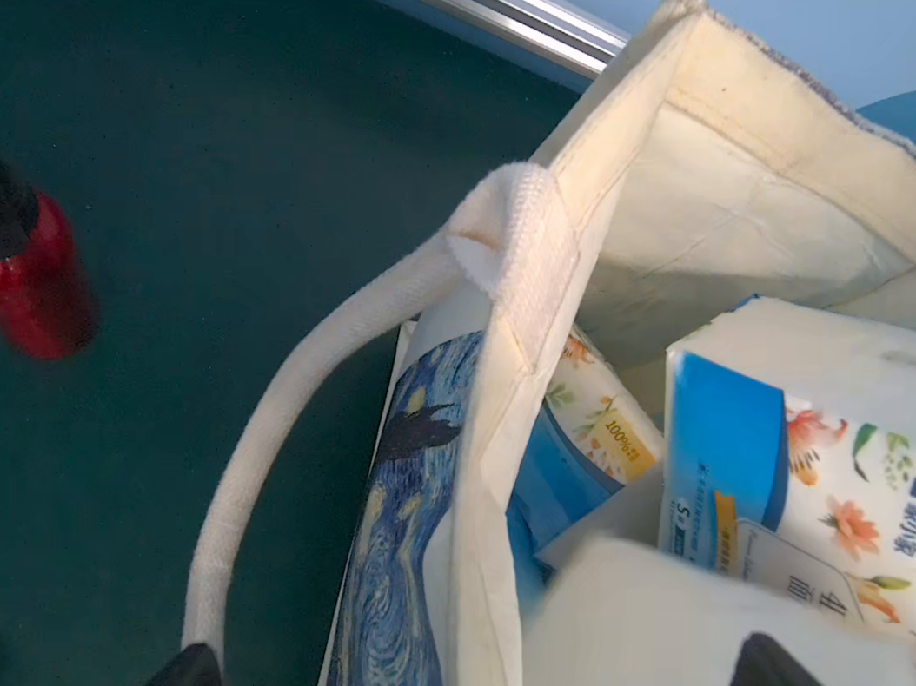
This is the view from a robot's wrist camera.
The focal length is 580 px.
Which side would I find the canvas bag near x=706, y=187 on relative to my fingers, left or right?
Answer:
Right
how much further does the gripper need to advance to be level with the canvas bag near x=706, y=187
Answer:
15.2 cm
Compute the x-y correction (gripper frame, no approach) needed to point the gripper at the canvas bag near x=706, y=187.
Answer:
8.5 cm right and 2.8 cm up
